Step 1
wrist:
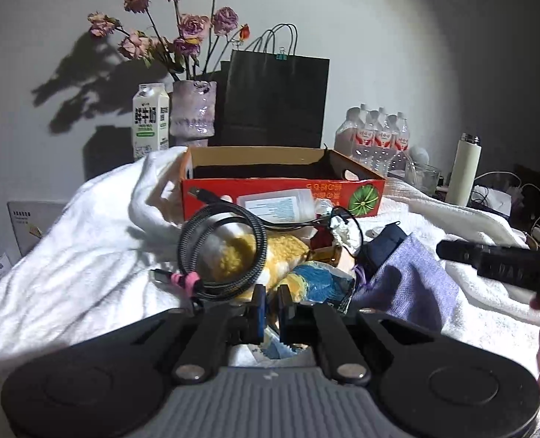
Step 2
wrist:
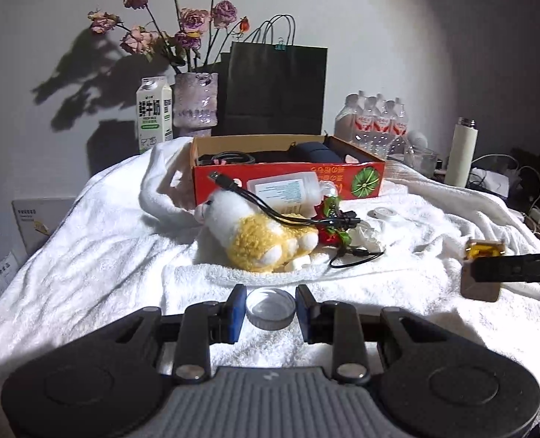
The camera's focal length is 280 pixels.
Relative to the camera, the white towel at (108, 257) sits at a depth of 11.1 inches.
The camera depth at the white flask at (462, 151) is 21.7 inches.
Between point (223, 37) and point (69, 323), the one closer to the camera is point (69, 323).
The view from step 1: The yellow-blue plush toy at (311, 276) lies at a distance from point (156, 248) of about 8.2 inches.
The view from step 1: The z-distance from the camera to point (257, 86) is 24.3 inches.
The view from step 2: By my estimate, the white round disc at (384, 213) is 16.1 inches from the camera.
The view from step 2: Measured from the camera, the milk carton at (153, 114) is 22.9 inches away.
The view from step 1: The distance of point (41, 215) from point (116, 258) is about 35.1 inches.
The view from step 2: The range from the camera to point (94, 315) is 7.5 inches.
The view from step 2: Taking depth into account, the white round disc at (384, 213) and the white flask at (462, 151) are 14.4 inches apart.
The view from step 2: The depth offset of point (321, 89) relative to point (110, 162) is -6.3 inches.
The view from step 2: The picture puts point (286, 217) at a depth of 11.1 inches.
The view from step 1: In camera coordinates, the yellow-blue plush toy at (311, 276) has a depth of 7.3 inches.
